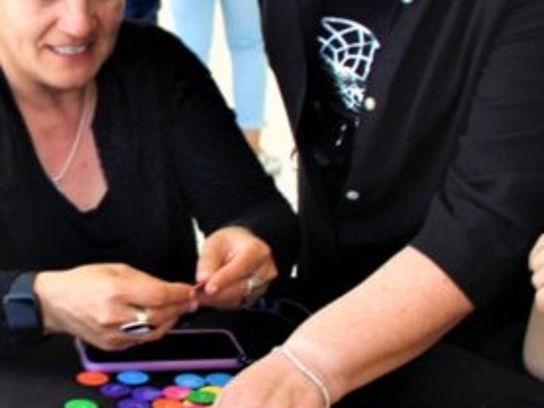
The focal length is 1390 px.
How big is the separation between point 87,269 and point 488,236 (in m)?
0.39

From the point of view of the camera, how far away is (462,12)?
1504 mm

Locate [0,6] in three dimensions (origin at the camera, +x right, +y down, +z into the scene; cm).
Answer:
(-33, -24, 167)

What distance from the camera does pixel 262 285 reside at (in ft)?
5.02

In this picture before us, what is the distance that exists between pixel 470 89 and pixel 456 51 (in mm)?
43

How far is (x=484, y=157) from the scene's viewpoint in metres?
1.43

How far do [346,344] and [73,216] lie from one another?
504mm

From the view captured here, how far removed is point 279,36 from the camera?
5.46 ft

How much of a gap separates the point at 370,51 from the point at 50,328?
505 millimetres

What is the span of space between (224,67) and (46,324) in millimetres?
4030

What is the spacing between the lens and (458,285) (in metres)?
1.38

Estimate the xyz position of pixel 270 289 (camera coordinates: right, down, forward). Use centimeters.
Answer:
(0, 10, 163)

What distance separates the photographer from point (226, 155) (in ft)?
5.93

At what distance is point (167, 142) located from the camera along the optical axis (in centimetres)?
179

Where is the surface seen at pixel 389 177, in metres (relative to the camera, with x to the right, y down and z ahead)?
(0.13, -0.03, 1.62)

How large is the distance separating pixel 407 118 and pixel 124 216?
37 centimetres

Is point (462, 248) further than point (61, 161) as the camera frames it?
No

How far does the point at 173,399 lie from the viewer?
1276 millimetres

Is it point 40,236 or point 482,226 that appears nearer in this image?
point 482,226

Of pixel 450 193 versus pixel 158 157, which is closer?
pixel 450 193

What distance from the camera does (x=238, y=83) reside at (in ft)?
13.8
